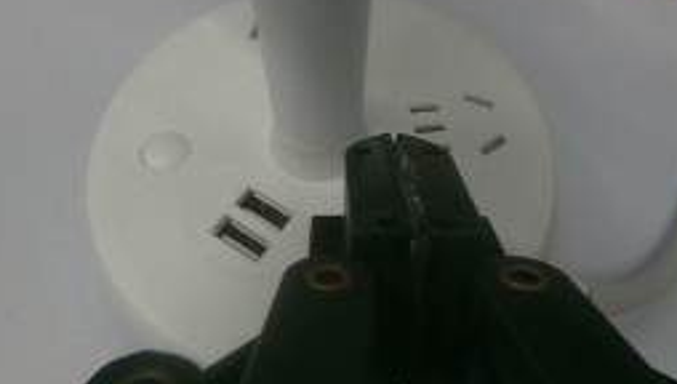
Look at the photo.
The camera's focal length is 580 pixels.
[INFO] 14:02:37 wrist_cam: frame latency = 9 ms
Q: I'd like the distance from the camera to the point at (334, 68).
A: roughly 110 mm
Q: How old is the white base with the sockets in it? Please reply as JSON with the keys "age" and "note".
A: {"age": null, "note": "The photo can't show how old it is."}
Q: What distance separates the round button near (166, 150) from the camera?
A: roughly 144 mm
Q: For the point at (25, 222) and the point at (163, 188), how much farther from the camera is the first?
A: roughly 28 mm
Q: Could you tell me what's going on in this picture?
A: A black gripper is held over a round white base with a post, a button, USB ports and outlet slots.
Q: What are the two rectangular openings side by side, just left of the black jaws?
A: They look like USB ports.
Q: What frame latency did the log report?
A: 9 ms
